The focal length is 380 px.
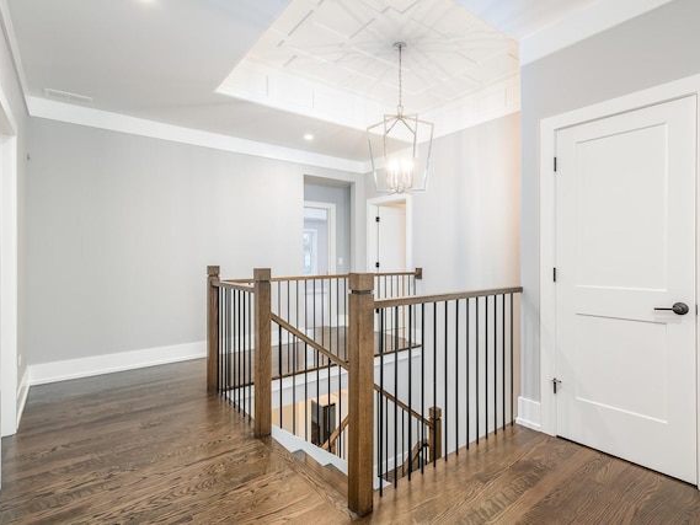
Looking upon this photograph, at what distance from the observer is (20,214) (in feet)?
10.7

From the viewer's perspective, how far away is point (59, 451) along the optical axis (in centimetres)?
240

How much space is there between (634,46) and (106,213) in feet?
15.2

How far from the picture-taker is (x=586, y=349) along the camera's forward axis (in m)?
2.38

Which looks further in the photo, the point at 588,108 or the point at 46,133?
the point at 46,133

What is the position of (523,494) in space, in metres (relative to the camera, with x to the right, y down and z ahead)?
(0.88, 1.17, 1.88)

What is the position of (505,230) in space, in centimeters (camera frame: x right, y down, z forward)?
(166, -34, 399)

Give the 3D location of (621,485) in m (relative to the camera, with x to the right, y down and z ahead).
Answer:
(1.44, 1.18, 1.95)

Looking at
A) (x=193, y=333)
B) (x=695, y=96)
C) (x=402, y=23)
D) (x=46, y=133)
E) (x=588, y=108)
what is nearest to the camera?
(x=695, y=96)

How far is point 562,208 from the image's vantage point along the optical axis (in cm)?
249

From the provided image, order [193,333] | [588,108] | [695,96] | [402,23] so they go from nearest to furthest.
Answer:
[695,96] → [588,108] → [402,23] → [193,333]

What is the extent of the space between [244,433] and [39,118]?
138 inches

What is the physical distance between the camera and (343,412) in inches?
220

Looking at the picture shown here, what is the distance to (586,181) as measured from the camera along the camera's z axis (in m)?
2.38

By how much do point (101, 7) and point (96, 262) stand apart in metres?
2.45

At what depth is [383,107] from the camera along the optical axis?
4.66 m

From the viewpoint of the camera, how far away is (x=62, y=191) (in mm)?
3822

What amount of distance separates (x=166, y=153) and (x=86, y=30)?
1.76 m

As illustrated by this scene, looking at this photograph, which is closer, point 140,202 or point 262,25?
point 262,25

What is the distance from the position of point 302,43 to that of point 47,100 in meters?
2.49

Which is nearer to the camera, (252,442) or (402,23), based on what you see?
(252,442)

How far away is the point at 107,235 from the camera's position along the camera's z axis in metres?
4.05

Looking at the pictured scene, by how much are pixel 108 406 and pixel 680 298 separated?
13.1 ft
